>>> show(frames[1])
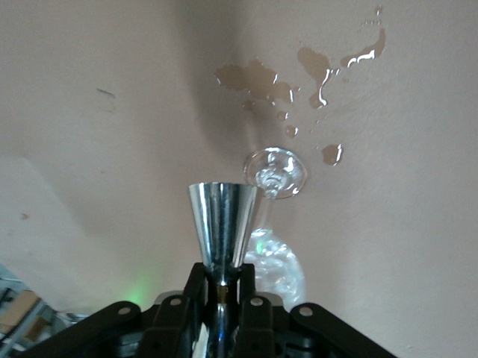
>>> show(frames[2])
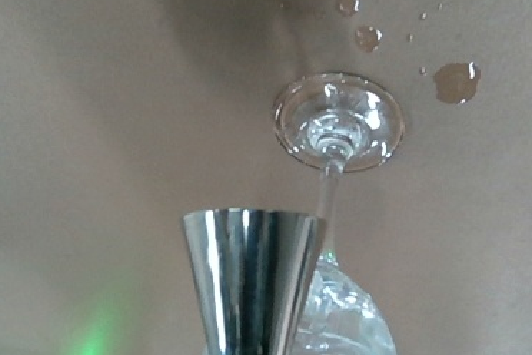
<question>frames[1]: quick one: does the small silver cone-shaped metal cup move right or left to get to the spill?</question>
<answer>right</answer>
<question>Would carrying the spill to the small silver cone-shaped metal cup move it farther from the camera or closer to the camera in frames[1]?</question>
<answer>closer</answer>
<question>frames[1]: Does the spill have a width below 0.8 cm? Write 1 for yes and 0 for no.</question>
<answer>0</answer>
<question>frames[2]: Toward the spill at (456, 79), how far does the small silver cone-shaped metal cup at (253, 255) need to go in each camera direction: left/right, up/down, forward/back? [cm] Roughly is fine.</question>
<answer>right: 9 cm, then up: 7 cm, then forward: 12 cm</answer>
